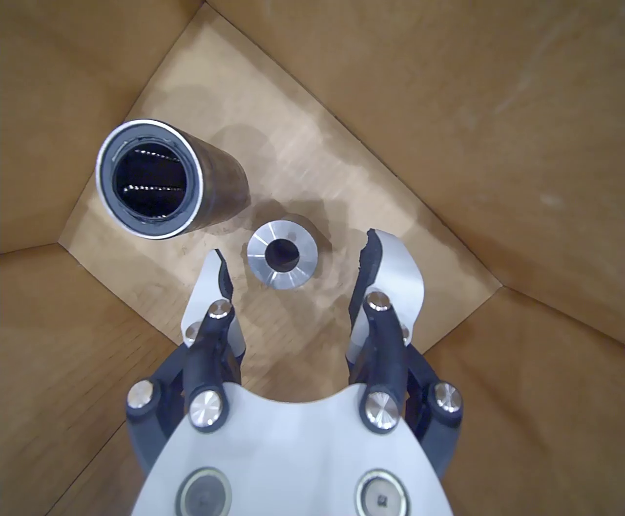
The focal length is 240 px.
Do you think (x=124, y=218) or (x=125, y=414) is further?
(x=125, y=414)

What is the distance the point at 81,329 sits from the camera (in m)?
0.150

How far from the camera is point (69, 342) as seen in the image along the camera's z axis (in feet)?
0.455

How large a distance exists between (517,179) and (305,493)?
102mm

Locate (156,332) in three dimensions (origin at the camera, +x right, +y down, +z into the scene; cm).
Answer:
(-12.4, 6.9, 19.1)

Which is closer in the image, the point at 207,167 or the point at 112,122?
the point at 207,167

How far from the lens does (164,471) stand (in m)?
0.049

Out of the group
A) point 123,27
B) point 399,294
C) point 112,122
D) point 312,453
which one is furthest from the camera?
point 112,122

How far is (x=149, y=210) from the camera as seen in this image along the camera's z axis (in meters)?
0.108

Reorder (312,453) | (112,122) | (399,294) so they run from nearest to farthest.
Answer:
(312,453)
(399,294)
(112,122)

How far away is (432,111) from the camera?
0.075 meters

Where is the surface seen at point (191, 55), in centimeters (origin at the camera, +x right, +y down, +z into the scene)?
(-7.6, -12.9, 14.7)

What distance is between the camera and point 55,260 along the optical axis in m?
0.170

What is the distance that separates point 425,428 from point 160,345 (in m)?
0.195

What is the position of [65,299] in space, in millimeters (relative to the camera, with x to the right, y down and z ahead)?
(-171, 36, 156)

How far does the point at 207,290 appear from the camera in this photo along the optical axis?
0.312ft

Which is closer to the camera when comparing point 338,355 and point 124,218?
point 124,218

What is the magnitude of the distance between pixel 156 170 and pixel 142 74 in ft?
0.284

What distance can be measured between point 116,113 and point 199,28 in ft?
0.260

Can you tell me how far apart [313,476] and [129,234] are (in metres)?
0.198

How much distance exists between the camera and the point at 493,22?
38mm

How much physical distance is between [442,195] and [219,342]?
0.130 meters

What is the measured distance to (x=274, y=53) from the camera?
0.440ft
